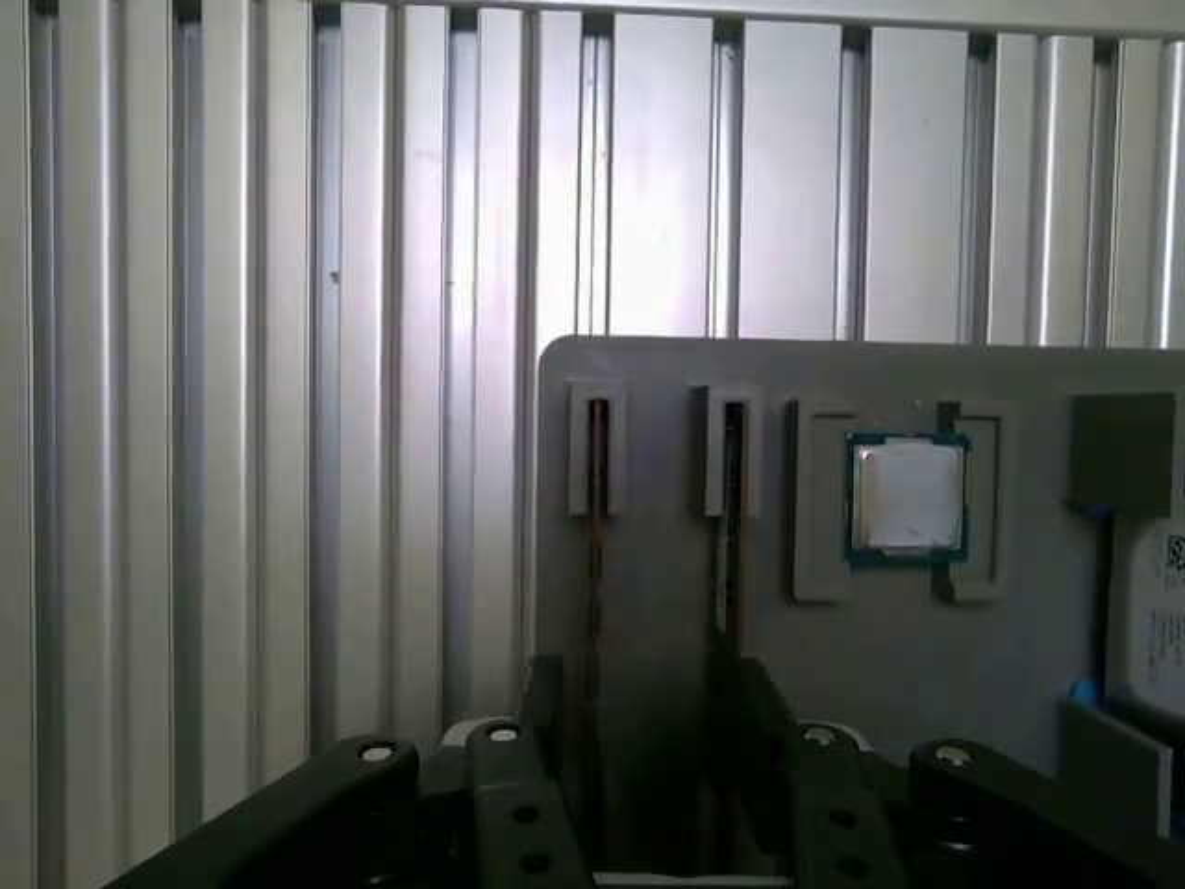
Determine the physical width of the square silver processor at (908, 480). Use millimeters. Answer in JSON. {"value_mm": 33}
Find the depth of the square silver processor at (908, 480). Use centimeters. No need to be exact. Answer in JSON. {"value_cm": 21}
